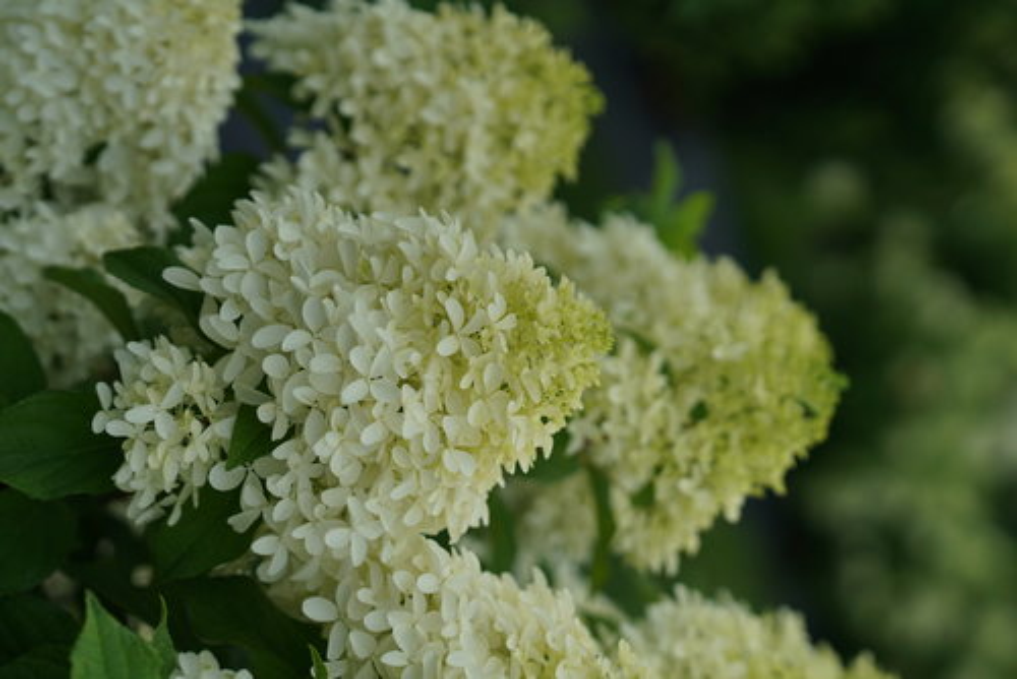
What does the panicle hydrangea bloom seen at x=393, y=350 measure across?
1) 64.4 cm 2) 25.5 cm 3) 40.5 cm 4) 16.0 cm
4)
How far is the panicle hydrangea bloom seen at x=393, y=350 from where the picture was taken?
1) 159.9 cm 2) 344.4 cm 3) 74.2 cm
3)
